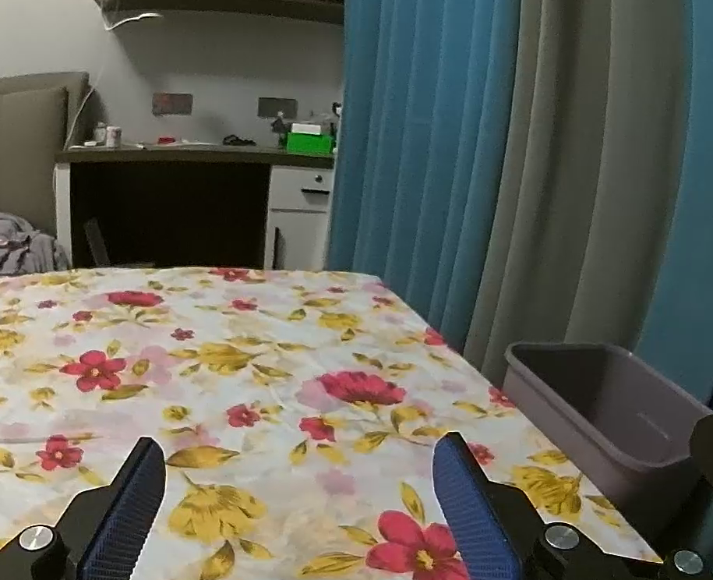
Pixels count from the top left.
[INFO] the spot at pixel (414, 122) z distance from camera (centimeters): 103
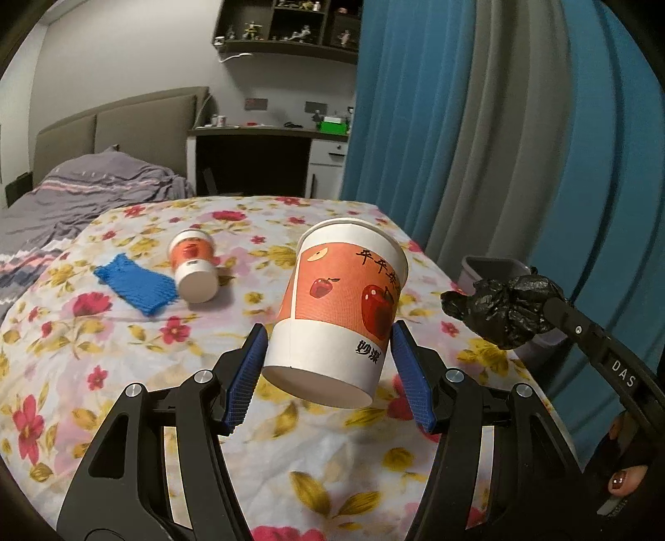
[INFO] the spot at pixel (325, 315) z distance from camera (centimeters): 9
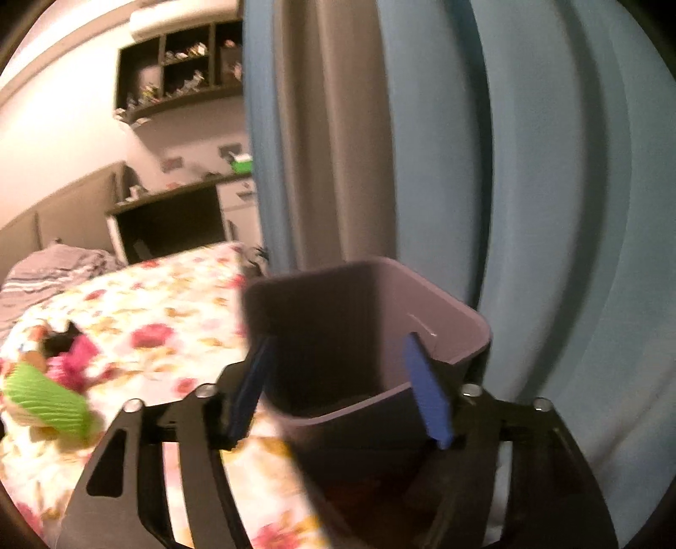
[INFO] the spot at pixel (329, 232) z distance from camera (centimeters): 49
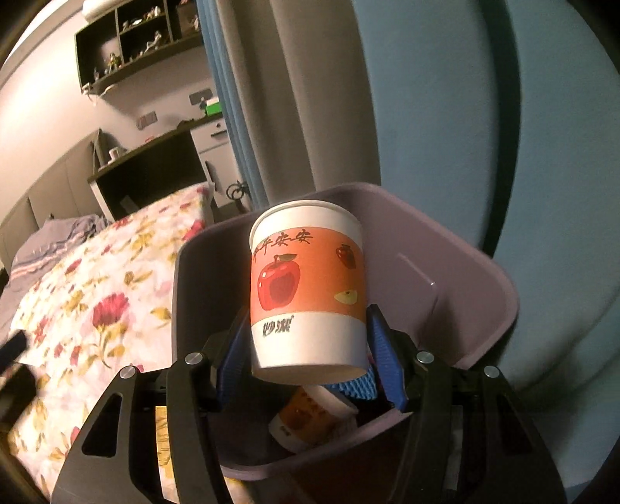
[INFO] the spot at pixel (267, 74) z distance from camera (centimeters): 28
